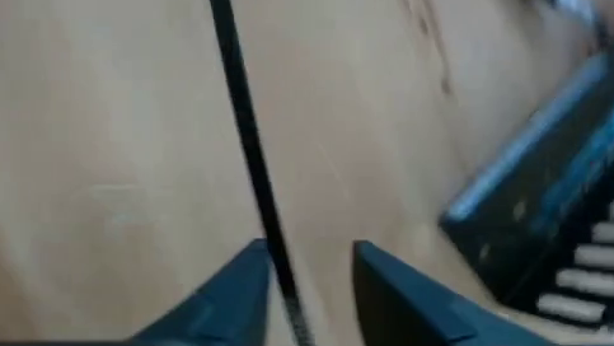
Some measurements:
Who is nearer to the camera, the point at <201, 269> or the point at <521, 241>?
the point at <201, 269>
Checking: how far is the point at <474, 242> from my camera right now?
17.1 cm
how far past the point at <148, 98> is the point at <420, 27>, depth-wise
4.2 cm
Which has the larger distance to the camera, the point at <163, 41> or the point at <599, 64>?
the point at <599, 64>
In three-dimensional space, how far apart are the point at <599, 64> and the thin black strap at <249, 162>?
17.0 cm
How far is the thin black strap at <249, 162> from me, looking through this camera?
14.5 cm
